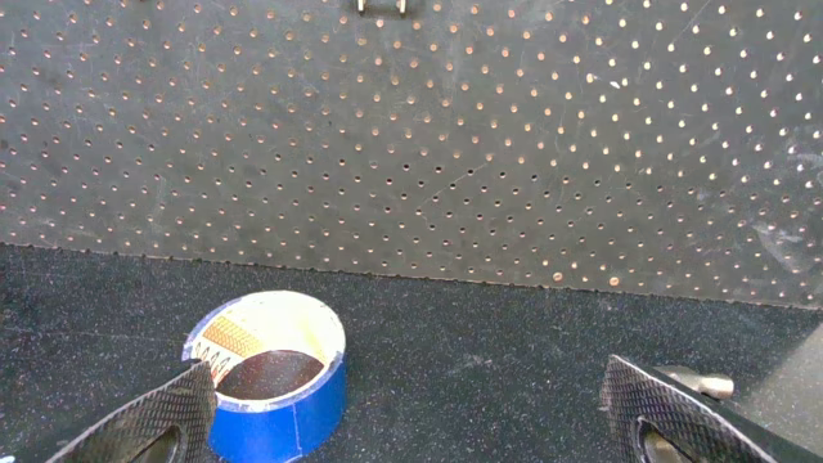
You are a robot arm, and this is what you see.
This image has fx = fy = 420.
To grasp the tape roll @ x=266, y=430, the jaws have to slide left.
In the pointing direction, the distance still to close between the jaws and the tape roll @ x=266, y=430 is 2.5 inches.
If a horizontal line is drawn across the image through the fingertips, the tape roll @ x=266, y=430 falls below it.
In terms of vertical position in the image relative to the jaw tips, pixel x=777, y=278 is further up.
